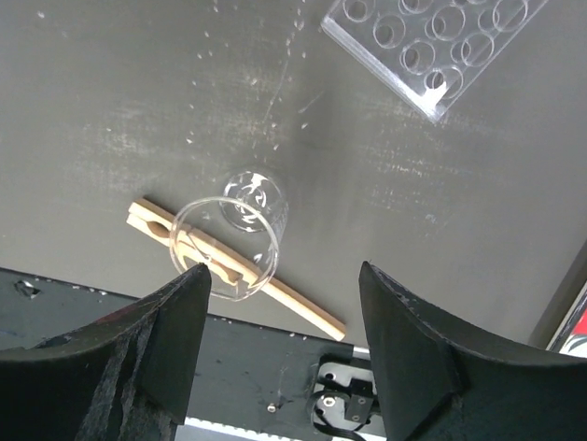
Of the two, the surface at (132, 24) and the surface at (446, 339), the one nearest the camera is the surface at (446, 339).
Straight-line distance, the surface at (514, 67) to the surface at (446, 339): 0.190 m.
Between the surface at (549, 219) and the surface at (387, 27), the greater distance from the camera belongs to the surface at (549, 219).
Depth comparison of the surface at (510, 237) and the surface at (514, 67): the farther is the surface at (510, 237).
Taking depth into account, the surface at (132, 24) and the surface at (305, 85) are 0.109 m apart.
The surface at (305, 85) has a depth from the camera of 0.217 m.
The direct distance between the surface at (549, 219) and the surface at (387, 27) works out to 0.157 m.
